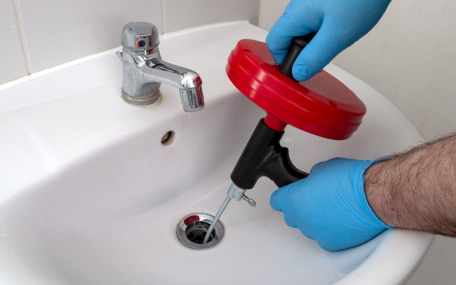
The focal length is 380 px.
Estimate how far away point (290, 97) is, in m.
0.441
